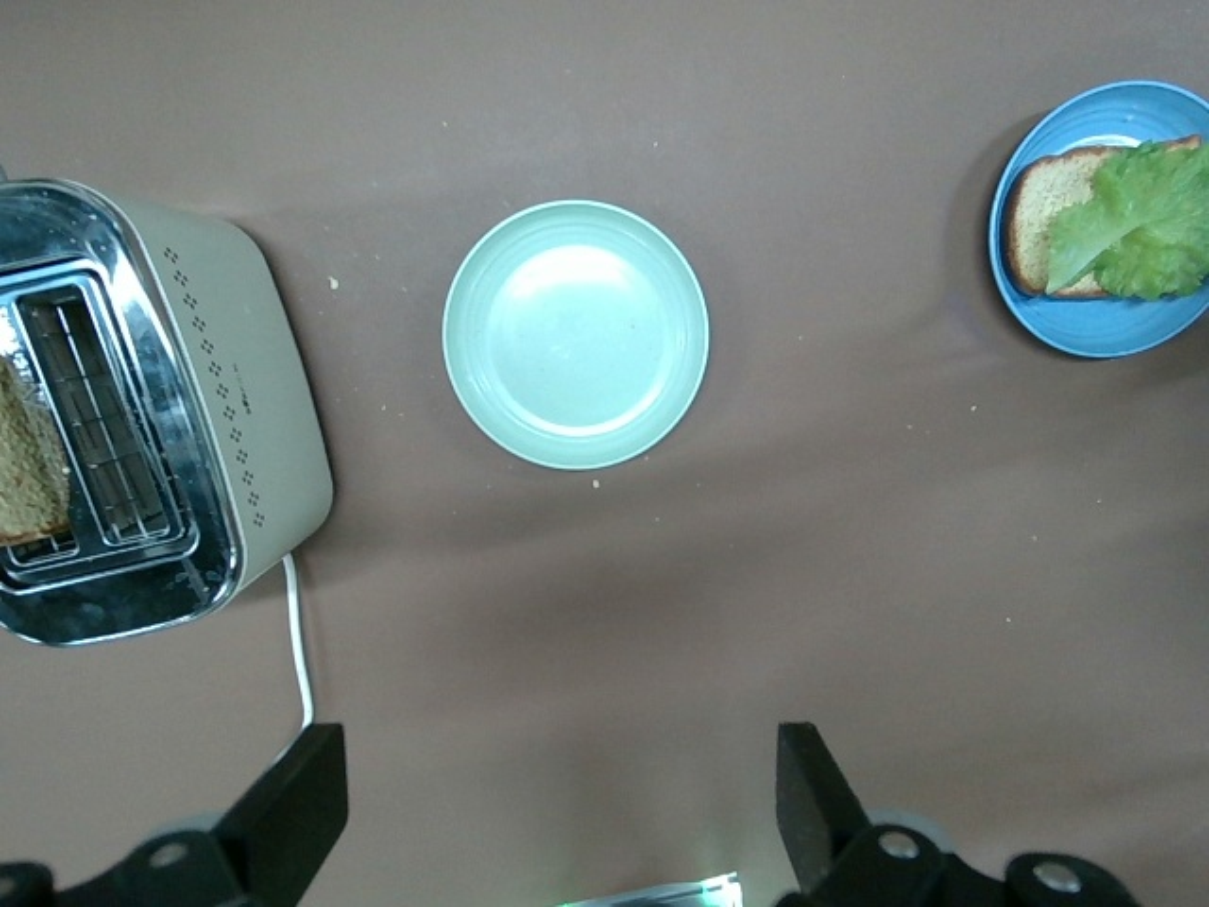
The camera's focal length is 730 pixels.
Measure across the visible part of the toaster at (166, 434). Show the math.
Actual span ≈ 24.4 cm
Opposite edges: (166, 208), (166, 626)
Apparent span = 626 − 208 = 418 px
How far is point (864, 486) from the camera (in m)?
0.605
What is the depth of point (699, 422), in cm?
58.9
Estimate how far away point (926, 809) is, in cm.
67.0
